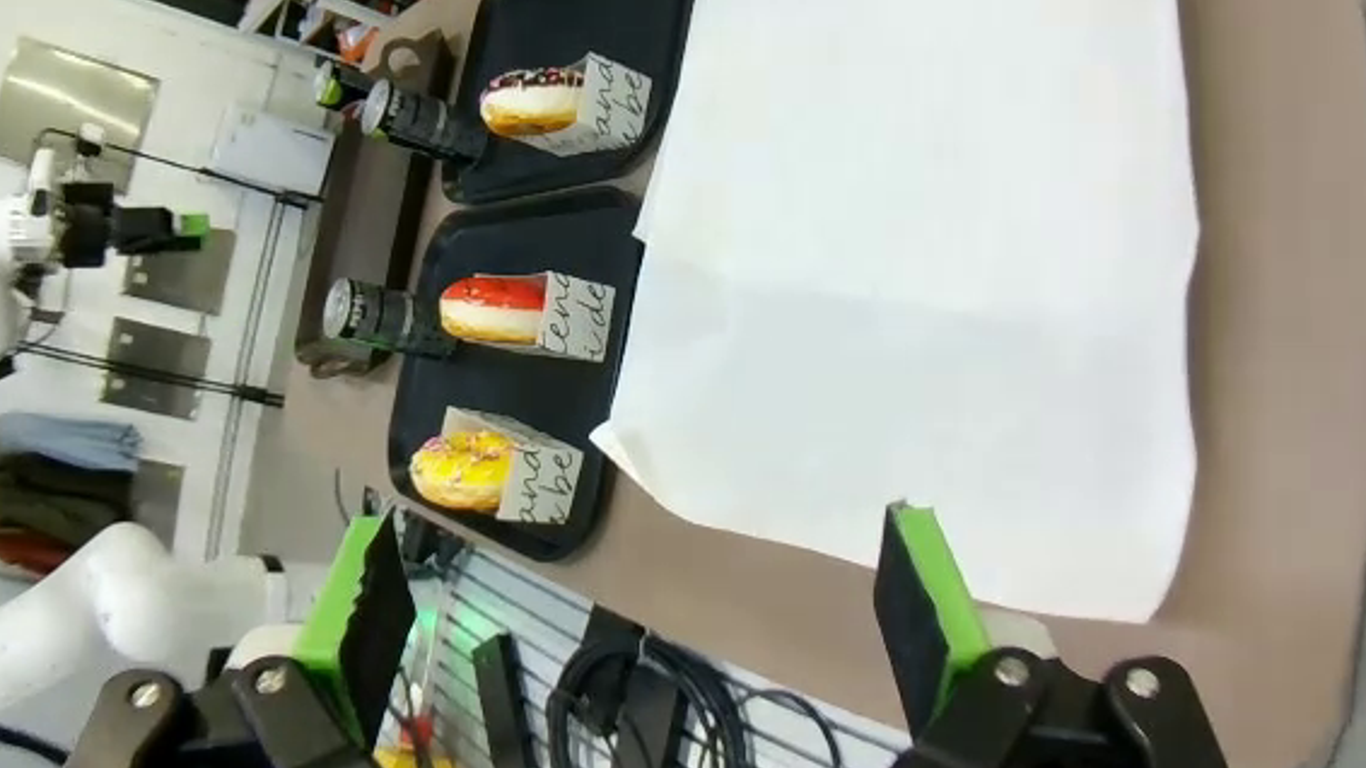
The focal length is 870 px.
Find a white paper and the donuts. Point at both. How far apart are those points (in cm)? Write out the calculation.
White paper: pixel (930, 160), depth: about 39.1 cm
Donuts: pixel (534, 102), depth: about 58.7 cm
Difference in the image plane: about 21.3 cm
Depth difference = 58.7 - 39.1 = 19.6 cm
Distance = sqrt(difference in the image plane^2 + depth difference^2) = sqrt(21.3^2 + 19.6^2) = 28.9 cm
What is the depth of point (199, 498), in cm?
365.0
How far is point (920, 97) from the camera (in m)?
0.405
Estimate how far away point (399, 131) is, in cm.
75.8
